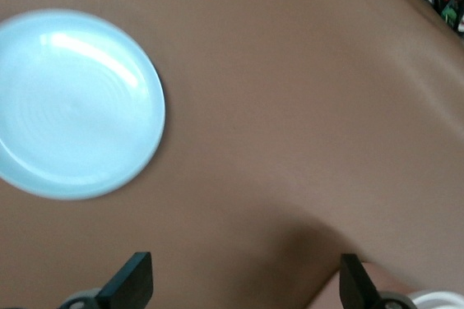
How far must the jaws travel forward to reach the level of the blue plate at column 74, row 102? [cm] Looks like 17.6 cm.
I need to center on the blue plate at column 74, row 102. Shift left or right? Confirmed: left.
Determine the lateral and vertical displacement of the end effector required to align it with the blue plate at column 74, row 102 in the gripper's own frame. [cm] Move 19.1 cm left and 9.8 cm up.
